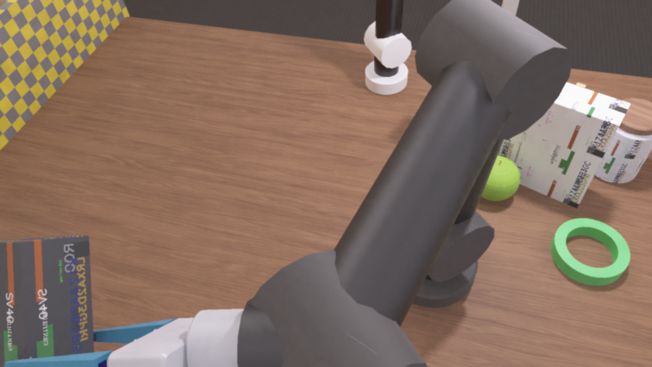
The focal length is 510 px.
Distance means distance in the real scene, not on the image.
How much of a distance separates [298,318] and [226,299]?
0.436m

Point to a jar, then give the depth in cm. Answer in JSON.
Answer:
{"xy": [629, 144], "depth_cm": 82.5}

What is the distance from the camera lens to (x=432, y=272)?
2.218ft

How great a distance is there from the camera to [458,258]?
0.690 meters

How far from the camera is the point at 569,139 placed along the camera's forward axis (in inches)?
30.99

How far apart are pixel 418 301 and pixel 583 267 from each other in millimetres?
255

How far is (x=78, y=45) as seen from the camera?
121.4 centimetres

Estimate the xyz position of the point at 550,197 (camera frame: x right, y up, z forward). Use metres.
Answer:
(0.389, -0.025, 0.889)

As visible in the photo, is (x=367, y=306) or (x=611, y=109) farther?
(x=611, y=109)

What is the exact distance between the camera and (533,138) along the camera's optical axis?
32.60 inches

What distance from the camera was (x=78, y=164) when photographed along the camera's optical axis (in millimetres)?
1013

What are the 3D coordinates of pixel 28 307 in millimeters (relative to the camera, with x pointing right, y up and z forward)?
(-252, -105, 434)

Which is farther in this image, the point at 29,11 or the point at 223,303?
the point at 29,11

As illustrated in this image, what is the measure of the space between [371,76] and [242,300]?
54.3 cm

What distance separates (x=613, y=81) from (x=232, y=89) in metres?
0.809

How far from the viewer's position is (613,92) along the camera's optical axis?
1.051 meters

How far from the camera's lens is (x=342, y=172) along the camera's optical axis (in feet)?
3.139

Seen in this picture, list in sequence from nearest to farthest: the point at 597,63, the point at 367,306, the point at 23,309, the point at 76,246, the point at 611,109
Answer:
the point at 367,306 < the point at 23,309 < the point at 76,246 < the point at 611,109 < the point at 597,63
